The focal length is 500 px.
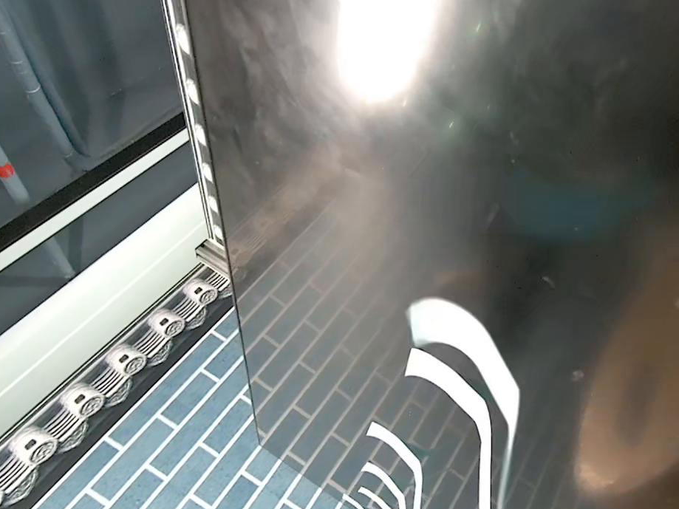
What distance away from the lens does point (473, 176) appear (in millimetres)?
116

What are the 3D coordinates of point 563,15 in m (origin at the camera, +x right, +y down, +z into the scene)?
(0.036, -0.037, 0.075)

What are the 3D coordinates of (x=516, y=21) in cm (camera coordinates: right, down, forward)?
(3.1, -3.8, 8.2)

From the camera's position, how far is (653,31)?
0.217 feet

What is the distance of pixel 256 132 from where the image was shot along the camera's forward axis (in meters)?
0.17

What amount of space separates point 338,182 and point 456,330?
0.06 metres

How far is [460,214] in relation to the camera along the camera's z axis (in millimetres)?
128

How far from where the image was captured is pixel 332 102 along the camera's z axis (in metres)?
0.13

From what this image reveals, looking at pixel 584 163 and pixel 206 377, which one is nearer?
pixel 584 163

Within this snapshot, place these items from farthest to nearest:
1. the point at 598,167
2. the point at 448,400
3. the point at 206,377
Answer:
the point at 206,377, the point at 448,400, the point at 598,167

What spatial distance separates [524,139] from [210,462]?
91.0 cm

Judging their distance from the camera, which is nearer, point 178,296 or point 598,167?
point 598,167

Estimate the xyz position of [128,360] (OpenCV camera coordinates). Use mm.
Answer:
(-341, 171, 990)

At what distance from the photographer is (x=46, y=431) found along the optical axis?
925 millimetres

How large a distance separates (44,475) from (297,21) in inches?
37.03

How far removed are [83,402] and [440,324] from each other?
0.91 metres

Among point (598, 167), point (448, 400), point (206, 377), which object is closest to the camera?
point (598, 167)

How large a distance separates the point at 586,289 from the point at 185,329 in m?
0.98

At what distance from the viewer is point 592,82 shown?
79 millimetres

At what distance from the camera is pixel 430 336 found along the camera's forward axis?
0.604ft

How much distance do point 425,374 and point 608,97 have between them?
0.15 m

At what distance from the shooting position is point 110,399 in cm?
95.5
